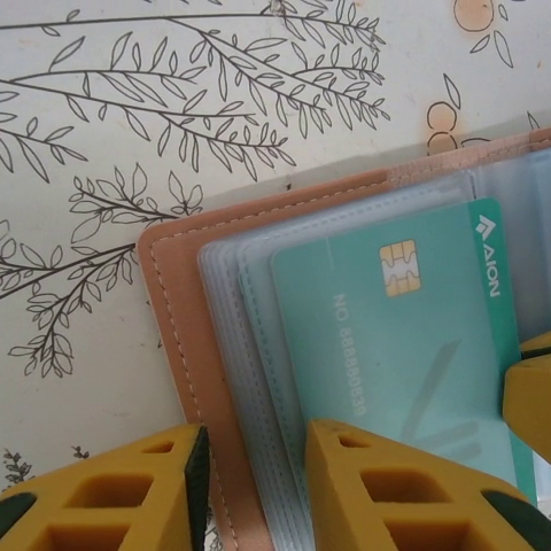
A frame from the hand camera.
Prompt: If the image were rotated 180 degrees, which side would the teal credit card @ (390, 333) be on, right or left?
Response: Left.

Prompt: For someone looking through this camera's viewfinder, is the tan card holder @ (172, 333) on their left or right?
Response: Left.

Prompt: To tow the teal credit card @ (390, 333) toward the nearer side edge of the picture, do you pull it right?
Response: Yes.

